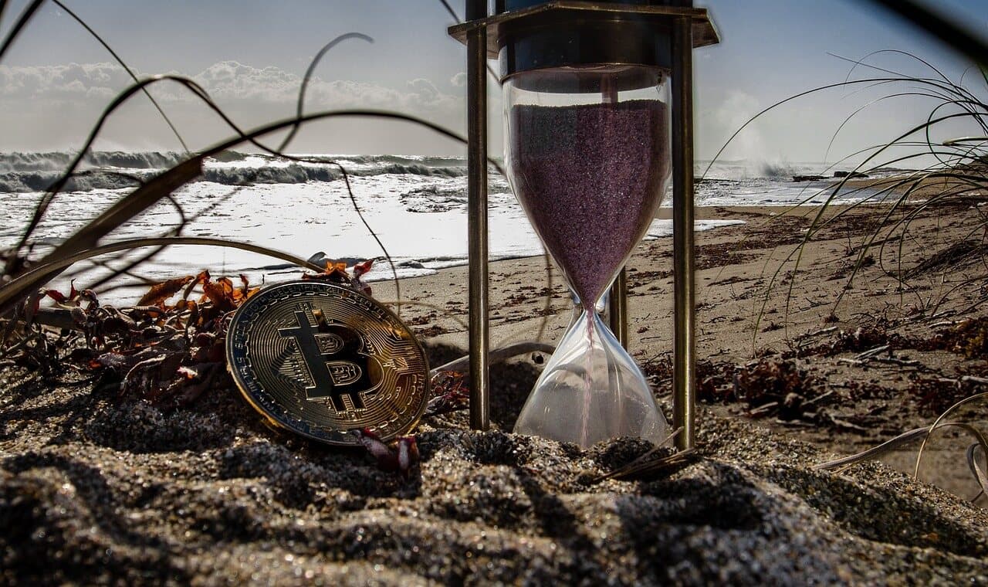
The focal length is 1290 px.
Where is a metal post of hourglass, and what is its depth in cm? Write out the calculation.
Pixel: (684, 241)
Edges: (681, 18), (687, 449)
Size in pixels = sqrt((687 - 681)^2 + (449 - 18)^2) = 431 px
True size: about 8.0 cm
Distance = focal length * true size / size in pixels = 1290 * 8.0 / 431 = 23.9 cm
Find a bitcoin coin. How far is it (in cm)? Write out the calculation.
Pixel: (327, 361)
Edges: (230, 326), (428, 399)
Size in pixels = sqrt((428 - 230)^2 + (399 - 326)^2) = 211 px
True size: about 4.0 cm
Distance = focal length * true size / size in pixels = 1290 * 4.0 / 211 = 24.5 cm
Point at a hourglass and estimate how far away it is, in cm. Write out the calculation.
Pixel: (590, 230)
Edges: (587, 64), (590, 444)
Size in pixels = sqrt((590 - 587)^2 + (444 - 64)^2) = 380 px
True size: about 7.3 cm
Distance = focal length * true size / size in pixels = 1290 * 7.3 / 380 = 24.8 cm
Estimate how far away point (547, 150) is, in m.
0.25
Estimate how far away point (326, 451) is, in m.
0.23
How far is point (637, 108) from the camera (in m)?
0.25
